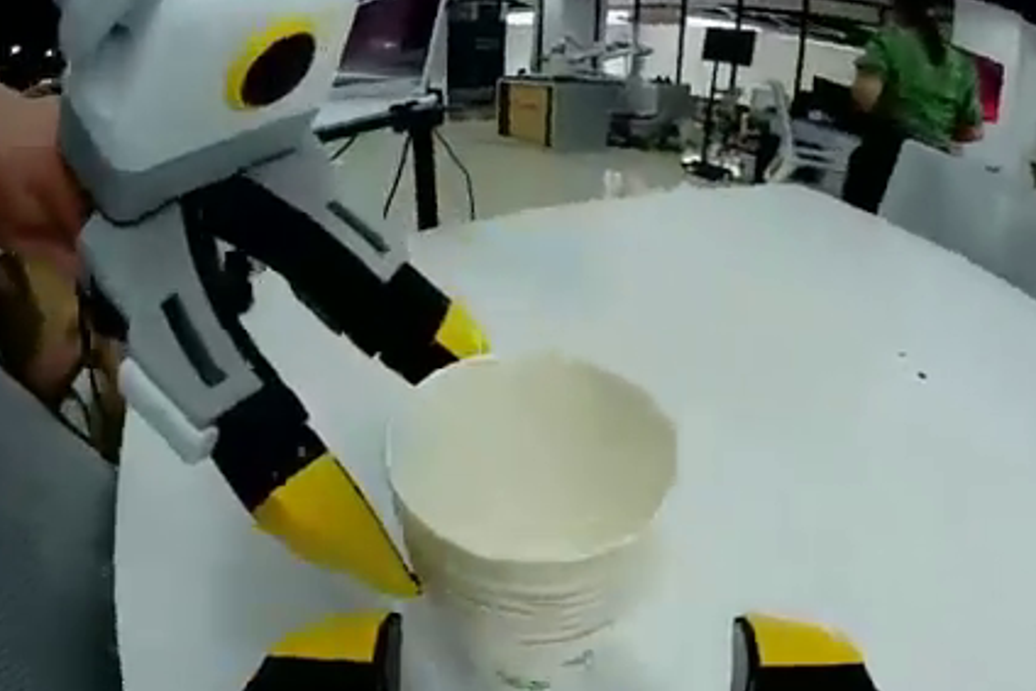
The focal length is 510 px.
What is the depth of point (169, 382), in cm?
9.9
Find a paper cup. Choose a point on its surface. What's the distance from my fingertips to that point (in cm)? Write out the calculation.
Where the fingertips would meet: pixel (606, 574), depth ≈ 12.8 cm
Paper cup: pixel (528, 465), depth ≈ 15.0 cm
Forward = object depth - fingertip depth = 15.0 - 12.8 = 2.2 cm
Right of the fingertips ≈ -2.2 cm
Down from the fingertips ≈ -2.6 cm
Distance = √(forward² + right² + down²) = √(2.2² + (-2.2)² + (-2.6)²) = 4.1 cm
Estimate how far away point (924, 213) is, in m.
0.801
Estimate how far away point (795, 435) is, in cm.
31.2
